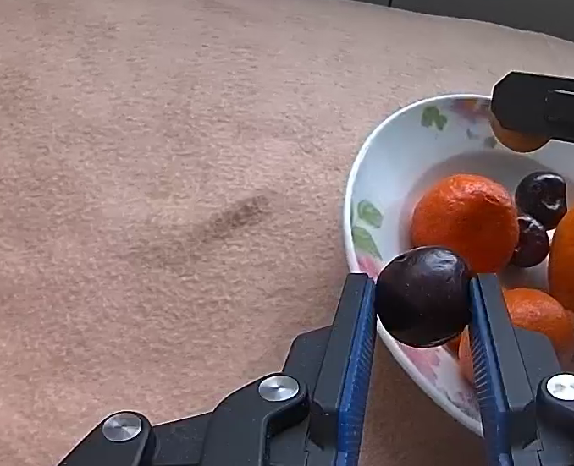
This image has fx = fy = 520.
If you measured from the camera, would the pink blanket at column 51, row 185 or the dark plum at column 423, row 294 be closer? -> dark plum
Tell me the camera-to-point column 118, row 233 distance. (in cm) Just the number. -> 18.7
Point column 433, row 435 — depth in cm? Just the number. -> 16.3
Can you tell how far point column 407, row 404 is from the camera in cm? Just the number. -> 16.9
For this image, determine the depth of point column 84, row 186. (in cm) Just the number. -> 19.5
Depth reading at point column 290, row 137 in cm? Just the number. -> 23.1
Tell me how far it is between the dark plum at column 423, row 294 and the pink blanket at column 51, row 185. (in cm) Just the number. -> 15.0
